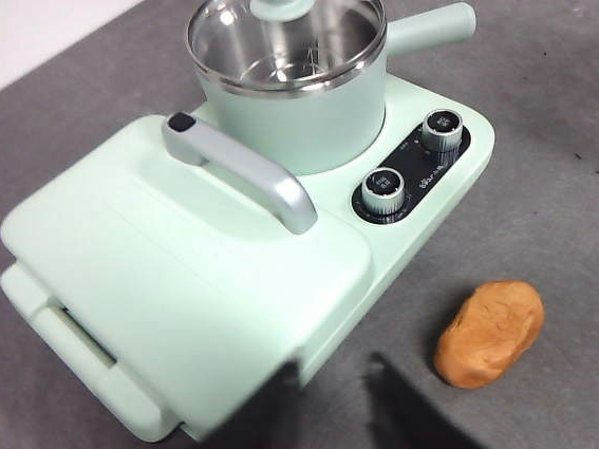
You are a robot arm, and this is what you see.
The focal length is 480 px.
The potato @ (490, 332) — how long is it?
90 mm.
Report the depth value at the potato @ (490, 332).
329 mm.
